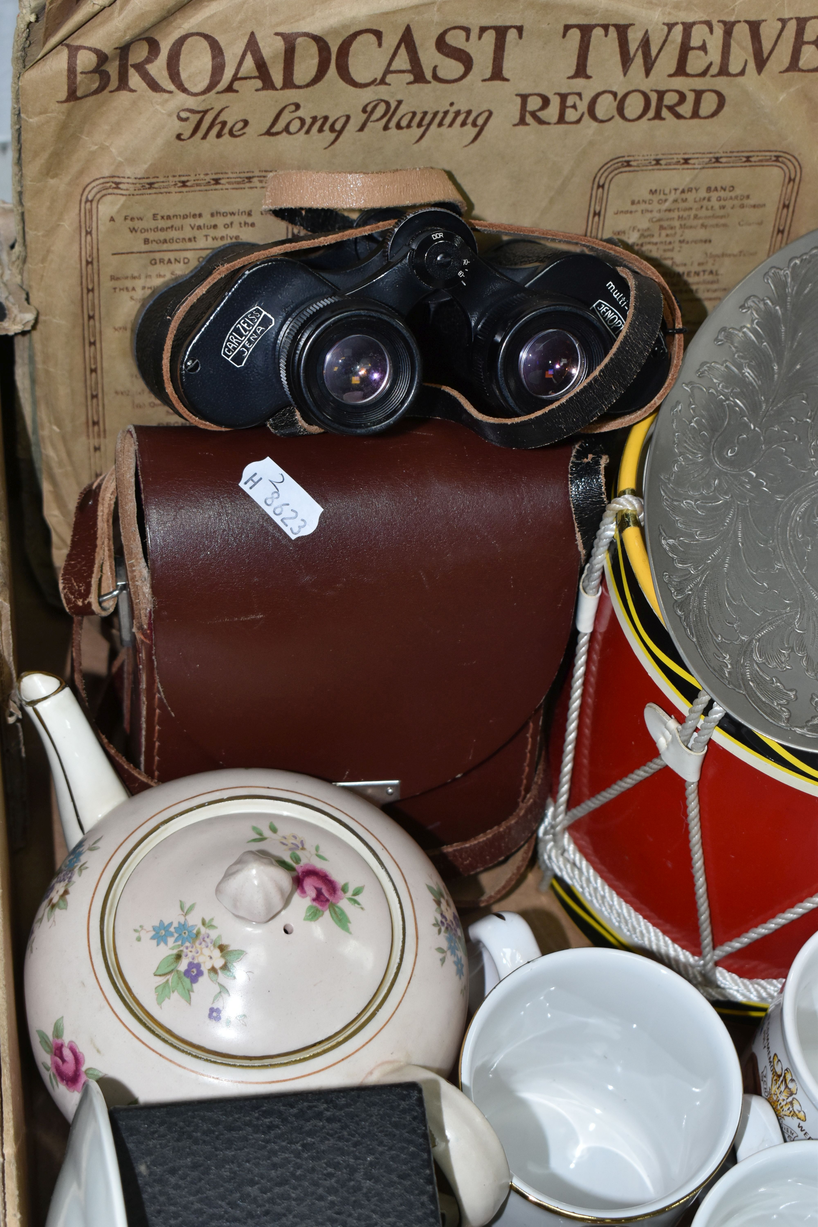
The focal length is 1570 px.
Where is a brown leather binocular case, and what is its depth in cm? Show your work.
Position in the image: (344, 616)
Opposite edges: (67, 561), (557, 660)
Span in the image = sqrt((557 - 67)^2 + (660 - 561)^2) = 500 px
Actual span ≈ 15.8 cm
Distance from the camera = focal length * actual span / span in the image = 1570 * 15.8 / 500 = 49.6 cm
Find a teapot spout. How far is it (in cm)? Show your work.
Position in the image: (71, 755)
Opposite edges: (39, 674), (97, 821)
Span in the image = sqrt((97 - 39)^2 + (821 - 674)^2) = 158 px
Actual span ≈ 4.9 cm
Distance from the camera = focal length * actual span / span in the image = 1570 * 4.9 / 158 = 48.7 cm
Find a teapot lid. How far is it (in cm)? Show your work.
Position in the image: (243, 956)
Opposite edges: (101, 929), (402, 934)
Span in the image = sqrt((402 - 101)^2 + (934 - 929)^2) = 301 px
Actual span ≈ 8.1 cm
Distance from the camera = focal length * actual span / span in the image = 1570 * 8.1 / 301 = 42.2 cm
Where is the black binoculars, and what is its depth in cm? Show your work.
Position in the image: (404, 331)
Opposite edges: (135, 335), (661, 331)
Span in the image = sqrt((661 - 135)^2 + (335 - 331)^2) = 526 px
Actual span ≈ 16.1 cm
Distance from the camera = focal length * actual span / span in the image = 1570 * 16.1 / 526 = 48.1 cm
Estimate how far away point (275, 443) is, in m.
0.495
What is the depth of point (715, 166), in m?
0.549
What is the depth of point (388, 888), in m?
0.443
